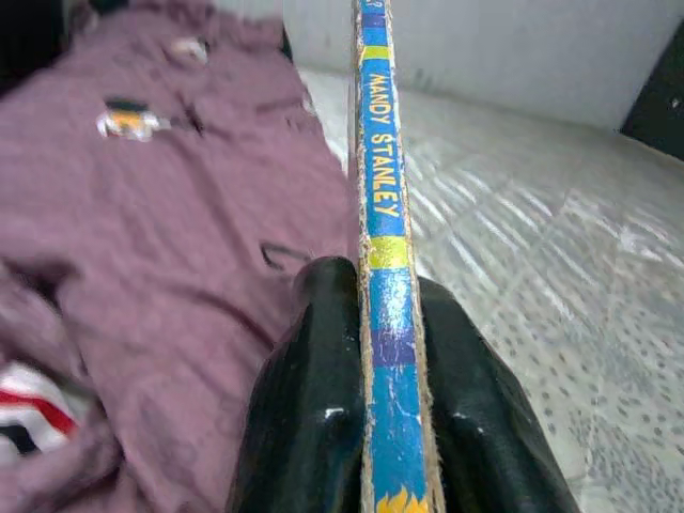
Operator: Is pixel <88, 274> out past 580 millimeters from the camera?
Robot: No
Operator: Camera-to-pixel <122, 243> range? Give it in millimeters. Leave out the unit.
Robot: 310
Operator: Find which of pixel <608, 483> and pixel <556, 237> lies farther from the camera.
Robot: pixel <556, 237>
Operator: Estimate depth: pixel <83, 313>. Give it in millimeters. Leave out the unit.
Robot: 237
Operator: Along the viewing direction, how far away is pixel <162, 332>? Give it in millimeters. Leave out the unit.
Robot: 237
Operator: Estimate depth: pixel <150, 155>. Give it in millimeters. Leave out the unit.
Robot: 460
